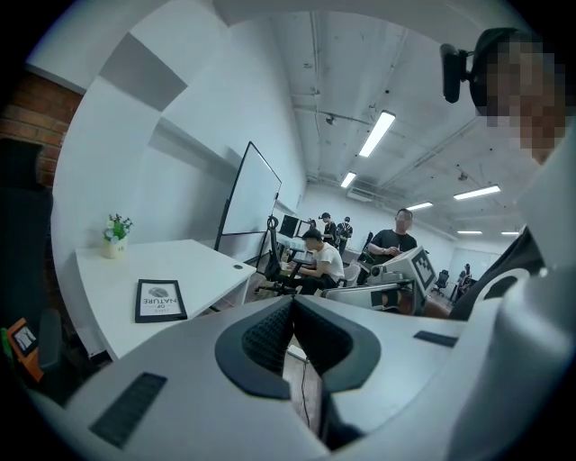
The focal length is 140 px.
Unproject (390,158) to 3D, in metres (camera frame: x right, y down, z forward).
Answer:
(2.486, -1.759, 2.716)

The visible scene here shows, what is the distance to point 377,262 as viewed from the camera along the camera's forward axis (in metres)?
1.32

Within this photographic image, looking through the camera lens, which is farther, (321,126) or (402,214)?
(321,126)

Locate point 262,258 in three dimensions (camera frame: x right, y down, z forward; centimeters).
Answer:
(-64.9, 68.7, 307.2)

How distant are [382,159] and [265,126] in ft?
10.10

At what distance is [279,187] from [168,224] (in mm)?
1692

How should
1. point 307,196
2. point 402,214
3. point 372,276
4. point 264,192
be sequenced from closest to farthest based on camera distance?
point 372,276
point 402,214
point 264,192
point 307,196

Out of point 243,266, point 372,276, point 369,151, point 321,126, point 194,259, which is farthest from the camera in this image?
point 321,126

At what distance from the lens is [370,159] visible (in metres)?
3.08

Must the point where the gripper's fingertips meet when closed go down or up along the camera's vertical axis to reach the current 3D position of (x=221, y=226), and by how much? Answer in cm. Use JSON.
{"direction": "up", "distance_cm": 7.8}

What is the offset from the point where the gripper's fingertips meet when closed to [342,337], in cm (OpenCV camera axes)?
(1.9, 0.2, -5.4)

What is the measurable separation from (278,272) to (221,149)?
143.9 cm

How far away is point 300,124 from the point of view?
240.5cm

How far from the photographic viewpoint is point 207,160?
3.348 feet

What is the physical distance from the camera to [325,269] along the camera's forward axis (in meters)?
1.55

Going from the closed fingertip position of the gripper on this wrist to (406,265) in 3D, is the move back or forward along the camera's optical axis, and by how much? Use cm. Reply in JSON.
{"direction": "forward", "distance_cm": 5.2}

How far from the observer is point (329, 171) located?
439.8 centimetres

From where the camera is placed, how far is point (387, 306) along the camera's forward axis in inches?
5.73

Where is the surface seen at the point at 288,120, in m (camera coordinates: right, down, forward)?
(-0.033, -1.879, 1.967)

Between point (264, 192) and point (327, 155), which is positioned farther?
point (327, 155)

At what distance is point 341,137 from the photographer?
2.59m

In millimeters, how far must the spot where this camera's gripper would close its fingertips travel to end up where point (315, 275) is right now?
1546

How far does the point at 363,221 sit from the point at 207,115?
17.986 feet

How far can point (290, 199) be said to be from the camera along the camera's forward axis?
371.5cm

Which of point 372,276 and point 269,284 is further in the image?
point 269,284

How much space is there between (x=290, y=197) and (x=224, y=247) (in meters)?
2.43

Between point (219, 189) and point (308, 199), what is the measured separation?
432.2 cm
